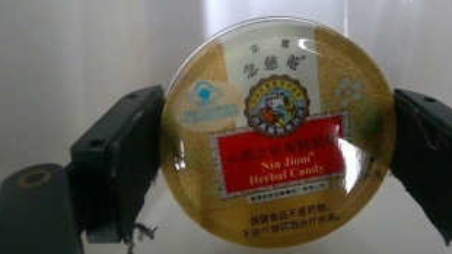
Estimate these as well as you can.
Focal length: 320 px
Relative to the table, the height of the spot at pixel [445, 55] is 0.0 centimeters.
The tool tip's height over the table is 8.0 centimeters.
